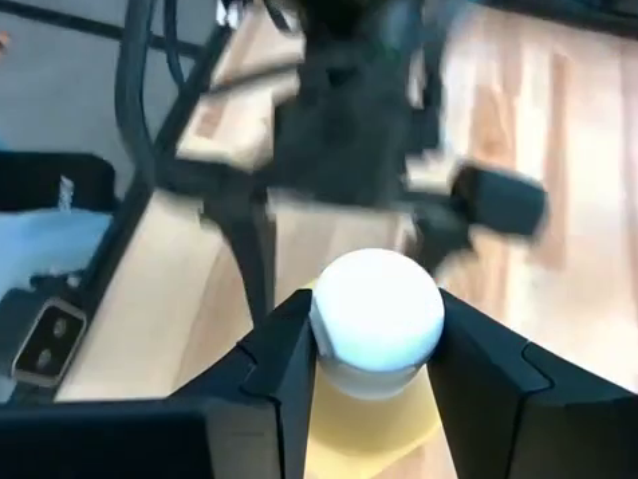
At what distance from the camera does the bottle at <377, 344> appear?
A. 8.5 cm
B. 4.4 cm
A
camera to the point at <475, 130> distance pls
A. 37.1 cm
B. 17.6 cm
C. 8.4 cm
A
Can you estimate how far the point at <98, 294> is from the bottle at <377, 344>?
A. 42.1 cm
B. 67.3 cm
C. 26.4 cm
C
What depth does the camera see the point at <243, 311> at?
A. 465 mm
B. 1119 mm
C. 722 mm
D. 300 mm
D
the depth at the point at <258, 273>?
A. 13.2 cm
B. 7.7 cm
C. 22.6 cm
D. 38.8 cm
C
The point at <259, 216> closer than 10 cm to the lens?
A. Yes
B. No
B
